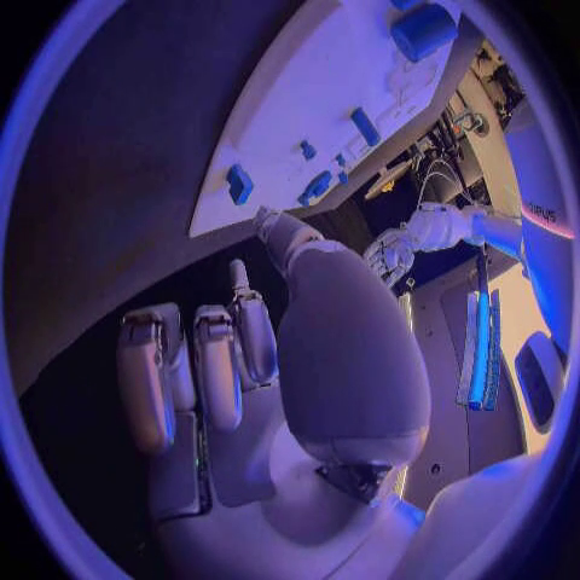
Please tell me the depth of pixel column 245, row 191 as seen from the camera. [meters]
0.130 meters
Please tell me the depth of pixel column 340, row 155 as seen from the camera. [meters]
0.243 meters
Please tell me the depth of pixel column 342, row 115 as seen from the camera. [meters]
0.127 meters
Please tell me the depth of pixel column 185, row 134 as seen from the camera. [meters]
0.079 meters
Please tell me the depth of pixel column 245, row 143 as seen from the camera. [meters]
0.100 meters
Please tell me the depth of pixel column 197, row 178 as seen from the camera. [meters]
0.121 meters
